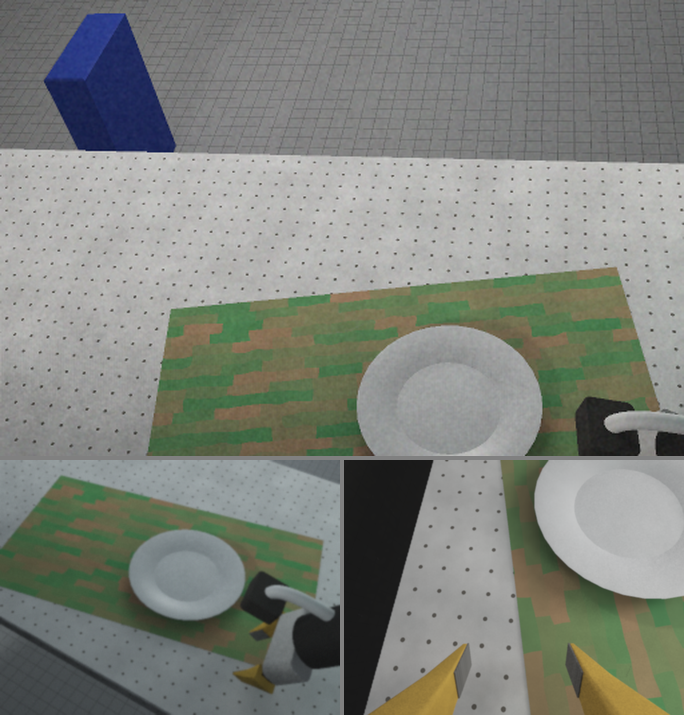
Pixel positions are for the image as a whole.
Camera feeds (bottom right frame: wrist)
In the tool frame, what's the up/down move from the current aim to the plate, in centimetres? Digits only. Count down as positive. -8.4
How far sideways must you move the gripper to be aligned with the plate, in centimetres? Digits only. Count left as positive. -10.2
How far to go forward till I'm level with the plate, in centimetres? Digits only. 8.1
